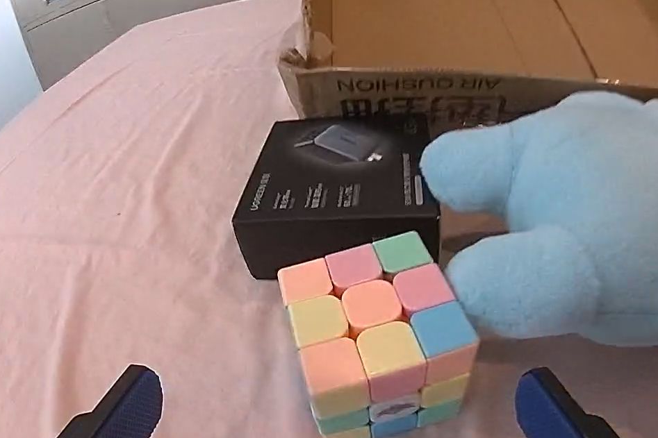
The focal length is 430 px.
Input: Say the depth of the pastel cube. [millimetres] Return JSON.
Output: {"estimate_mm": 120}
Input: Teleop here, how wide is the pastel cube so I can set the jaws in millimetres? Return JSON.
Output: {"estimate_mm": 17}
